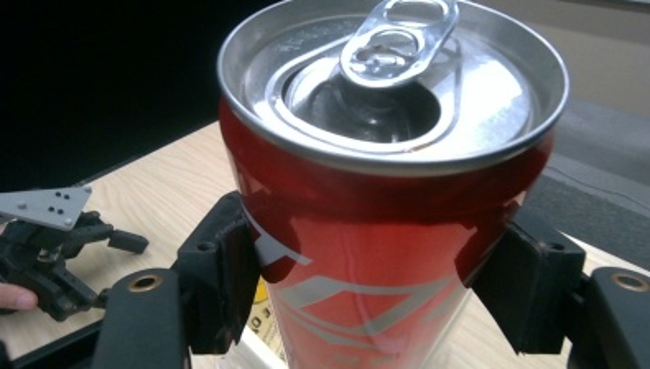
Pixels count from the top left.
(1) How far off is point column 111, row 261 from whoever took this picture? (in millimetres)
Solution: 433 millimetres
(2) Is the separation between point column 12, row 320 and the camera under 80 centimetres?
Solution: yep
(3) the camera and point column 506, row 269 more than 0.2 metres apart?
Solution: nope
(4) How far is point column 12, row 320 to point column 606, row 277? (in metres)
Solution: 0.510 metres
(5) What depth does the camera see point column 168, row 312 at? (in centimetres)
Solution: 5.9 centimetres
